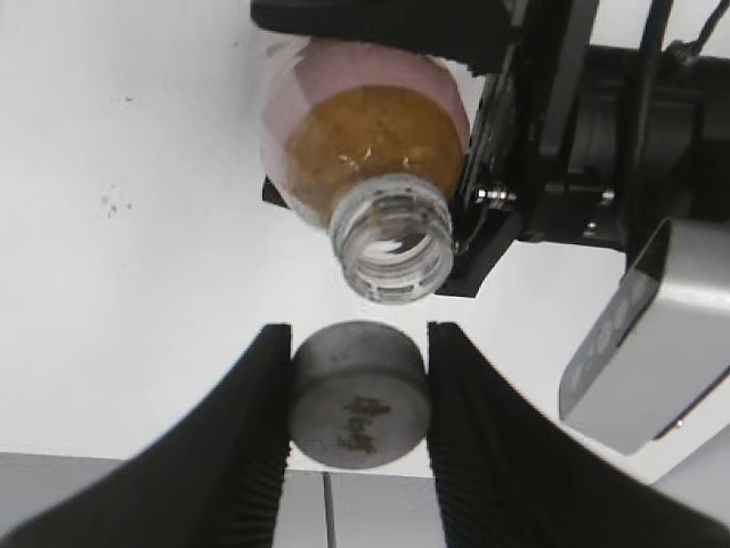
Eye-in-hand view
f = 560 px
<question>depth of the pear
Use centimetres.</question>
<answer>no pear in view</answer>
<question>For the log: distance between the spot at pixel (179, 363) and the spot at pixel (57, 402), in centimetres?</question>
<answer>10.5 cm</answer>
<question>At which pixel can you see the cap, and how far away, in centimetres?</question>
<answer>(358, 394), 10.4 cm</answer>
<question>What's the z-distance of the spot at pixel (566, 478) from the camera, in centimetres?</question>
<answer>6.7 cm</answer>
